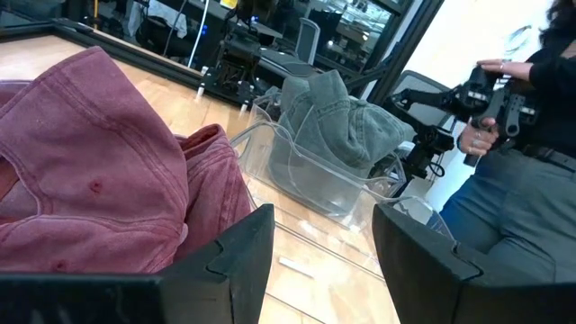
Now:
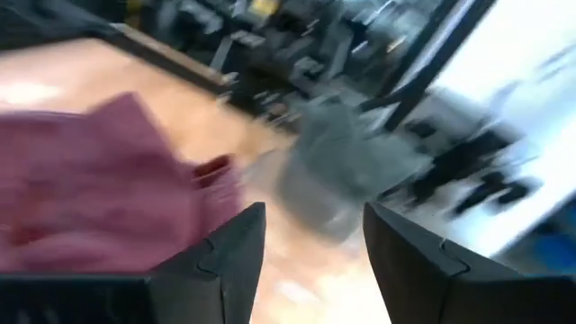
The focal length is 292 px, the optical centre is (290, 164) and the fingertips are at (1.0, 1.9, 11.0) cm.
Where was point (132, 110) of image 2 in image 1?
[101, 67]
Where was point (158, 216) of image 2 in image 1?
[147, 184]
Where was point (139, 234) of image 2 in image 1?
[126, 206]
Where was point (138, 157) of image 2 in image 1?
[113, 120]
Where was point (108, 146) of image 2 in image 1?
[77, 109]
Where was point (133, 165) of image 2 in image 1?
[109, 130]
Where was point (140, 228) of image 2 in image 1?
[127, 199]
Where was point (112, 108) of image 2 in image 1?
[73, 66]
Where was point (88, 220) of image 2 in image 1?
[67, 195]
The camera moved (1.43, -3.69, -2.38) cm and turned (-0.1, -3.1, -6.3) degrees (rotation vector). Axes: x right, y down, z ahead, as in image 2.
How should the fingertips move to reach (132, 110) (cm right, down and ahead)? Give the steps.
Match in image 1: (101, 67)
Lens distortion: small
With the camera's turn undone = (101, 67) rotated by (0.1, 3.1, 6.3) degrees = (134, 51)
Parallax in y = 51 - 110 = -59 px
Pixels from centre = 51 - 164 = -113 px
Depth = (focal length · move down - pixels from centre · move ahead) / parallax = (292 · (-3.69) - (-113) · (-2.38)) / (-59) = (-1077.48 - 268.94) / (-59) = -1346.42 / (-59) = 22.8 cm
Right of the camera = (x - centre x) · depth / focal length = (132 - 290) · 22.8 / 292 = -12.3 cm
Down from the camera = (y - centre y) · depth / focal length = (110 - 164) · 22.8 / 292 = -4.2 cm
From the fingertips = (right, down, depth) - fingertips = (-12.3, -4.2, 22.8) - (1.0, 1.9, 11.0) = (-13.3, -6.1, 11.8) cm
Between the fingers? no
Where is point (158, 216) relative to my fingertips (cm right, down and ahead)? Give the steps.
Match in image 1: (147, 184)
Lens distortion: small
With the camera's turn undone = (147, 184) rotated by (0.1, 3.1, 6.3) degrees = (165, 168)
Parallax in y = 168 - 216 = -48 px
Pixels from centre = 168 - 164 = 4 px
Depth = (focal length · move down - pixels from centre · move ahead) / parallax = (292 · (-3.69) - 4 · (-2.38)) / (-48) = (-1077.48 - (-9.52)) / (-48) = -1067.96 / (-48) = 22.2 cm
Right of the camera = (x - centre x) · depth / focal length = (158 - 290) · 22.2 / 292 = -10.0 cm
Down from the camera = (y - centre y) · depth / focal length = (216 - 164) · 22.2 / 292 = 4.0 cm
From the fingertips = (right, down, depth) - fingertips = (-10.0, 4.0, 22.2) - (1.0, 1.9, 11.0) = (-11.0, 2.1, 11.2) cm
Between the fingers? no
